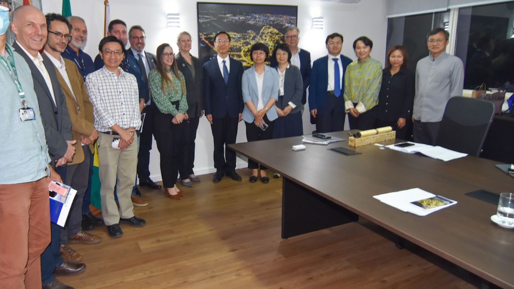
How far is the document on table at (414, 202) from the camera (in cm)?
153.0
